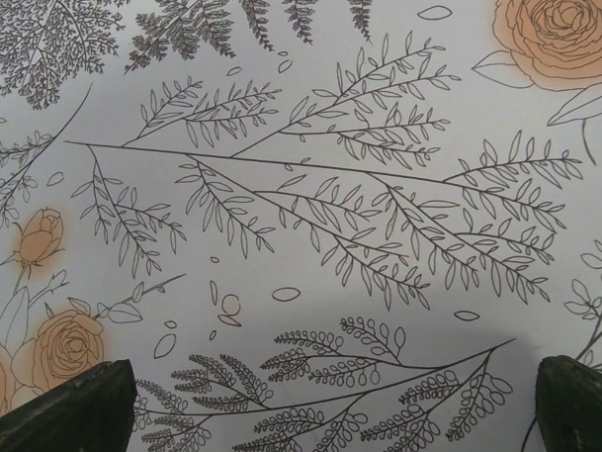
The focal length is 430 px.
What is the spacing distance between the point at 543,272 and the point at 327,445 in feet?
0.22

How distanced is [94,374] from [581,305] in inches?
4.22

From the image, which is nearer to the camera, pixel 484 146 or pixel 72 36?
pixel 484 146

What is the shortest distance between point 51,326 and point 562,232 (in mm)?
150

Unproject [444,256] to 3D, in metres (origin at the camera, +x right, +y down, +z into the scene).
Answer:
(0.037, 0.008, 0.107)

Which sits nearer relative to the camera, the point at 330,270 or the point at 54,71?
the point at 330,270

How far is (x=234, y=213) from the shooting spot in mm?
127

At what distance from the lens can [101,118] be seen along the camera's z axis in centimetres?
14.8

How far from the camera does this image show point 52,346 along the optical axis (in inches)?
5.37

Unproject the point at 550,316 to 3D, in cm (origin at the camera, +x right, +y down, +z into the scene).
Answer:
(5.9, 2.1, 9.7)

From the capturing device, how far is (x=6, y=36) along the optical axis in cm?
17.0

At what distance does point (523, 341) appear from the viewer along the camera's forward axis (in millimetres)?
98

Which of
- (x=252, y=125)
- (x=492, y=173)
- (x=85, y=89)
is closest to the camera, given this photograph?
(x=492, y=173)

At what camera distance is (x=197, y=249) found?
0.13m

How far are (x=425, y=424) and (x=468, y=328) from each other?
0.083 ft

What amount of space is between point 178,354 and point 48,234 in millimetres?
63

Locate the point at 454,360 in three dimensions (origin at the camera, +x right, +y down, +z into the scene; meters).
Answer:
(0.037, 0.033, 0.102)

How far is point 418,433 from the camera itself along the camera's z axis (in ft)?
0.33

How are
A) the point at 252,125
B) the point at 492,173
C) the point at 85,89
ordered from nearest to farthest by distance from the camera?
the point at 492,173, the point at 252,125, the point at 85,89

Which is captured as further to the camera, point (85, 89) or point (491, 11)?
point (85, 89)

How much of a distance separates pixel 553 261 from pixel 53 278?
0.481ft

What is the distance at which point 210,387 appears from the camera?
0.390ft

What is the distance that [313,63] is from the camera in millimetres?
129
